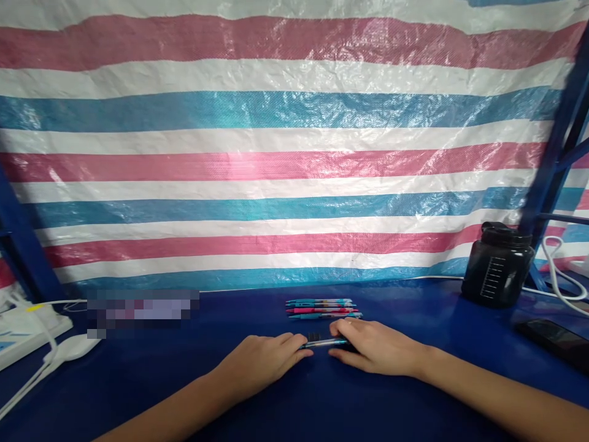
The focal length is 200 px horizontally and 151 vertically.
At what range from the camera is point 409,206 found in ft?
1.52

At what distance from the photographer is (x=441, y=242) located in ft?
1.56

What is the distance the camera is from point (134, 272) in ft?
1.94

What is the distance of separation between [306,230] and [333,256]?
122 millimetres

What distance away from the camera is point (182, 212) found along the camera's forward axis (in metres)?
0.53

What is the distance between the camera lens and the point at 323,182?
449mm

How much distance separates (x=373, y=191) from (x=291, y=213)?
218 millimetres

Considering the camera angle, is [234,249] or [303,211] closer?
[303,211]

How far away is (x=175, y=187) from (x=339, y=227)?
0.41 metres

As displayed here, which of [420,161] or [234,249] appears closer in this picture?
[420,161]

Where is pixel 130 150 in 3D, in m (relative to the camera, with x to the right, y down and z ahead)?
(-0.356, -0.206, 0.471)

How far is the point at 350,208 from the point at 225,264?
400 millimetres

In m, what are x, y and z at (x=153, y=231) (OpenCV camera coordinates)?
(-0.359, 0.034, 0.549)

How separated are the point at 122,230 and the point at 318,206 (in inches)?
19.52

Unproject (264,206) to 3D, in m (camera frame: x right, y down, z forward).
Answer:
(-0.071, -0.047, 0.489)

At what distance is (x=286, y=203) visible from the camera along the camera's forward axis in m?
0.48

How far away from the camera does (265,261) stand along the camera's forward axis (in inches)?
22.00

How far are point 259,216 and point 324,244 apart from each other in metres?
0.20

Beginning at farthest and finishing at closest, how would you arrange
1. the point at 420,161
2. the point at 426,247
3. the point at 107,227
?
1. the point at 107,227
2. the point at 426,247
3. the point at 420,161

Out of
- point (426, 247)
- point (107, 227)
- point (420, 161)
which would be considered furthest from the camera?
point (107, 227)

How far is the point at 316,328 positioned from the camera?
0.35 metres

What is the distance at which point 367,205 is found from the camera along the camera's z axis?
19.06 inches

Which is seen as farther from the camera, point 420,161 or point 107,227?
point 107,227
